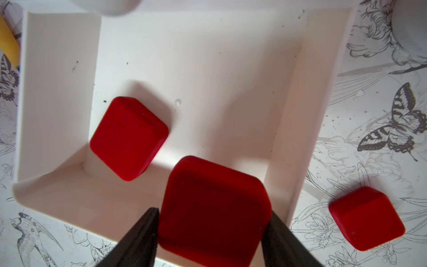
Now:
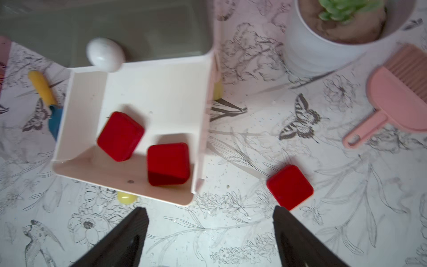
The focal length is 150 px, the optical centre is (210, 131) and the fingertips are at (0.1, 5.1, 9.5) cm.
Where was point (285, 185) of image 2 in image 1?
[365, 217]
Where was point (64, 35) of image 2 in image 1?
out of view
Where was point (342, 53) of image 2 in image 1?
out of view
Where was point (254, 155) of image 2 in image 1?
[317, 168]
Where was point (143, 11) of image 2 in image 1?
out of view
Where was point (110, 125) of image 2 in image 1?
[110, 121]
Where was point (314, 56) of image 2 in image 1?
out of view
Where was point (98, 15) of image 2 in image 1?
out of view
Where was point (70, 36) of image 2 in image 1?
out of view
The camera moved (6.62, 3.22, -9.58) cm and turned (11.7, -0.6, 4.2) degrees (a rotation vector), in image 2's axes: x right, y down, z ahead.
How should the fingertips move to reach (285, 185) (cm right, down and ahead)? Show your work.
In image 1: (365, 217)
Lens distortion: small
With the camera's turn undone = (365, 217) rotated by (-11.7, 0.6, -4.2) degrees = (400, 251)
Parallax in x = 400 - 285 = 115 px
Pixels from centre = 400 - 210 = 190 px
Depth = (focal length × move right - pixels from centre × move ahead) / parallax = (150 × 6.62 - 190 × (-9.58)) / 115 = (993 - (-1820.2)) / 115 = 2813.2 / 115 = 24.5 cm
Right of the camera ≈ 12.4 cm
Down from the camera ≈ 8.2 cm
Offset = (right, down, depth) - fingertips = (12.4, 8.2, 24.5) - (0.1, 5.1, 9.5) = (12.3, 3.1, 15.0) cm
Between the fingers? no
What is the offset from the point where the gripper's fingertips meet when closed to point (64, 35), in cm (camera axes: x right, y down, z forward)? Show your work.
In image 1: out of view, so can't triangulate
Depth by eye ≈ 14.1 cm
Right of the camera ≈ -13.8 cm
Down from the camera ≈ -8.4 cm
Offset = (right, down, depth) - fingertips = (-13.8, -8.4, 14.1) - (0.1, 5.1, 9.5) = (-13.9, -13.5, 4.6) cm
Between the fingers? no
